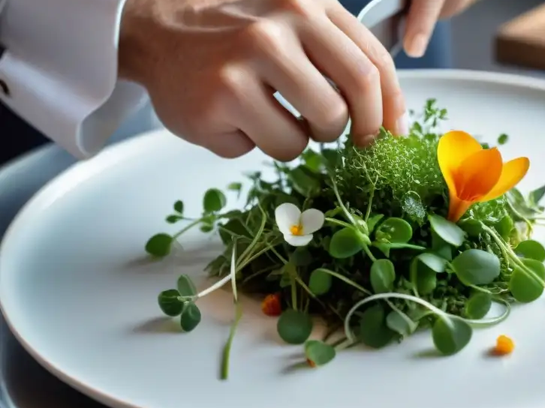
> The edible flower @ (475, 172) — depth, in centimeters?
~52.2 centimeters.
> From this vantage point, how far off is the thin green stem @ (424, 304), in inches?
~19.5 inches.
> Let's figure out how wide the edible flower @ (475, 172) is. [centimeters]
~3.1 centimeters.
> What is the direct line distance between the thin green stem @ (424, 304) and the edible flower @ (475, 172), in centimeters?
~5.8 centimeters.
